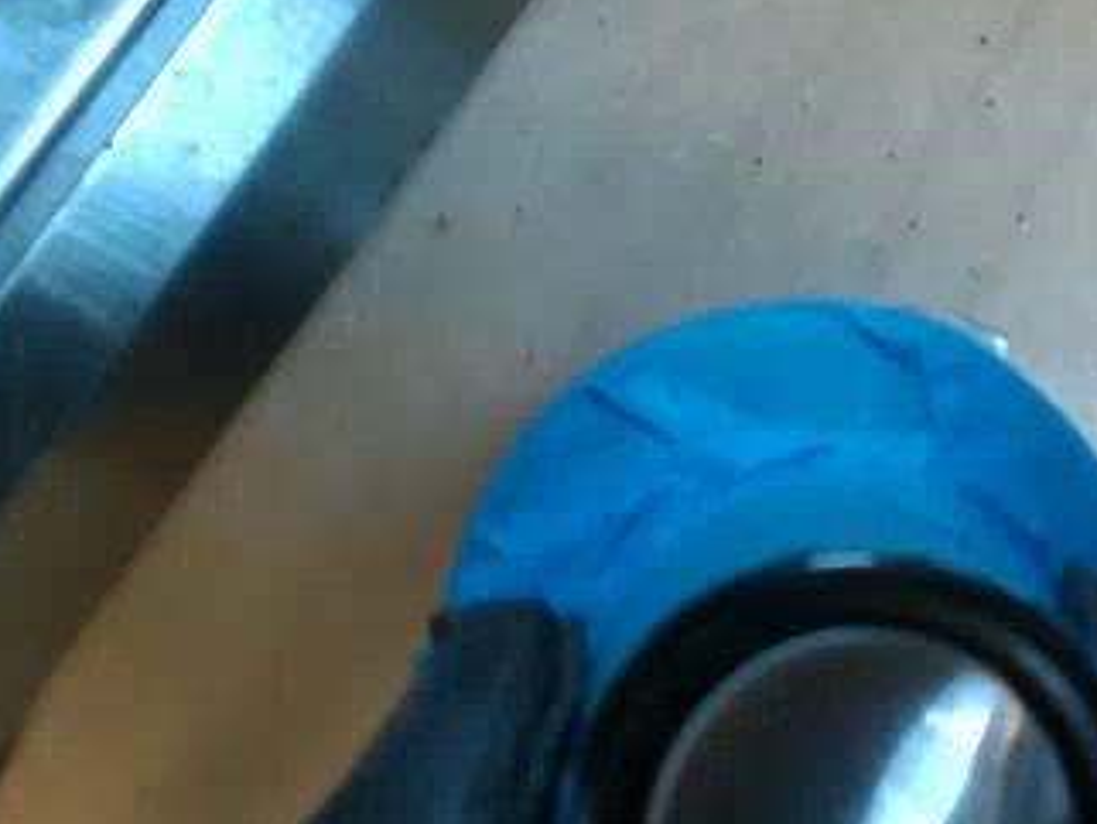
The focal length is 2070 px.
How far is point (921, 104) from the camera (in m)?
0.242
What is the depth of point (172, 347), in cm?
18.9
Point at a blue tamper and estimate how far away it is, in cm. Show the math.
Location: (770, 446)
Edge pixels: (461, 542), (1071, 421)
Size in the image = sqrt((1071 - 461)^2 + (542 - 421)^2) = 622 px
Actual size: about 4.3 cm
Depth = focal length * actual size / size in the image = 2070 * 4.3 / 622 = 14.3 cm
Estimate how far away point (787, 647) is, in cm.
8.6
